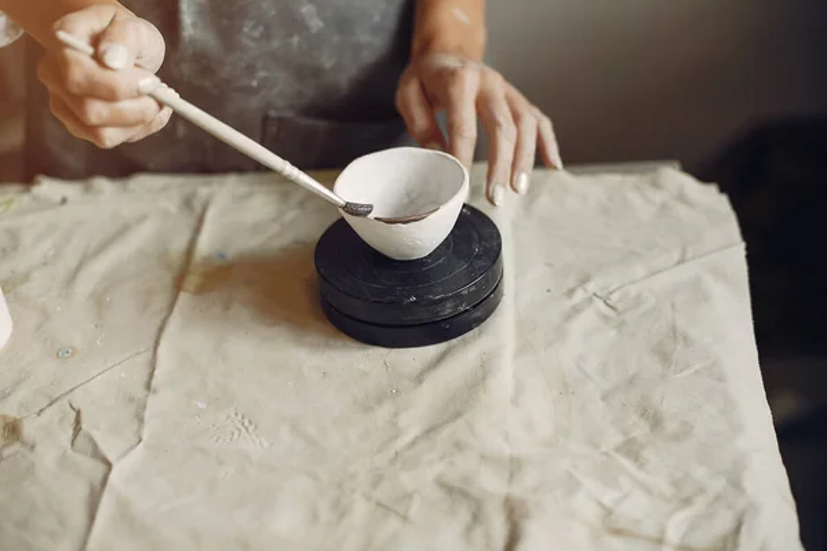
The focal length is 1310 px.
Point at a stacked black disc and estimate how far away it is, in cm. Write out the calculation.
Location: (411, 285)
Endpoints: (321, 295), (502, 276)
Span in pixels = √((502 - 321)² + (295 - 276)²) = 182 px
Real span ≈ 13.4 cm
Depth = focal length × real span / span in pixels = 1310 × 13.4 / 182 = 96.5 cm
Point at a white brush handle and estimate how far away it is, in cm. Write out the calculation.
Location: (222, 130)
Endpoints: (57, 33), (343, 204)
Span in pixels = √((343 - 57)² + (204 - 33)²) = 333 px
Real span ≈ 23.2 cm
Depth = focal length × real span / span in pixels = 1310 × 23.2 / 333 = 91.3 cm
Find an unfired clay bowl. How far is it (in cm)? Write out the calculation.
Location: (404, 199)
Endpoints: (339, 196), (467, 194)
Span in pixels = √((467 - 339)² + (196 - 194)²) = 128 px
Real span ≈ 9.9 cm
Depth = focal length × real span / span in pixels = 1310 × 9.9 / 128 = 101.3 cm
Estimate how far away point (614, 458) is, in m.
0.889
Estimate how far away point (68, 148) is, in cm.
126.2
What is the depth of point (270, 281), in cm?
104.4
